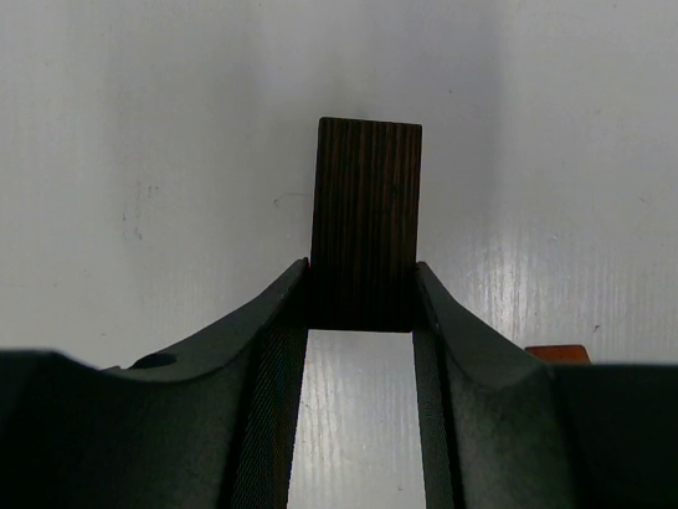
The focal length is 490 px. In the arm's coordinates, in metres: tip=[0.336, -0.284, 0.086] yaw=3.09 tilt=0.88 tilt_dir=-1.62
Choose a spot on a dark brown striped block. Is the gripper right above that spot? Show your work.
Dark brown striped block: pixel (364, 232)
Where the gripper would land: (361, 271)
Gap right in the picture: about 0.001 m
Gap up in the picture: about 0.012 m
Picture right, in the arm's axes = (cos(yaw), sin(yaw)) = (cos(3.09), sin(3.09)) = (-0.999, 0.052)
Picture up, in the arm's axes = (-sin(yaw), cos(yaw)) = (-0.052, -0.999)
Move = gap right * picture right + gap up * picture up = 0.001 * (-0.999, 0.052) + 0.012 * (-0.052, -0.999) = (-0.002, -0.012) m
Goal = tip + move = (0.336, -0.284) + (-0.002, -0.012) = (0.334, -0.296) m
Length of the move = sqrt((-0.002)^2 + (-0.012)^2) = 0.012 m
Lined up (within 0.02 m)? 0.012 < 0.02, so yes
